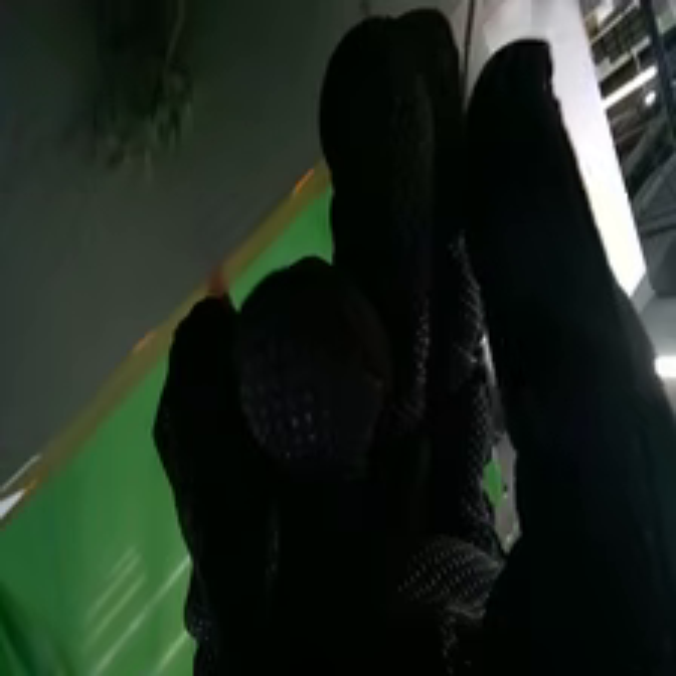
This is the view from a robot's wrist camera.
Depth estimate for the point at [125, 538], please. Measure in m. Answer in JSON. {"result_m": 1.104}
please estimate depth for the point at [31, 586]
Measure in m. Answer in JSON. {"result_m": 1.013}
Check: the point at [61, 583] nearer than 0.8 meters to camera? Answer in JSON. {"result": false}
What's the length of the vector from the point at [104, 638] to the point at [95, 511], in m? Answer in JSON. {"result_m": 0.227}
